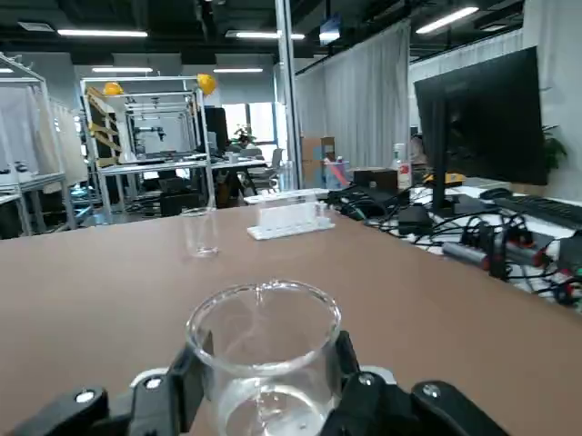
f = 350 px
- How far is pixel (555, 299) to pixel (317, 253)? Give it in inches. Round it.
- 16in
- Which has the lower depth value, pixel (418, 351) or pixel (317, 253)?
- pixel (418, 351)
- Let me know the depth of pixel (504, 104). Give it in inches. Round it.
- 34in
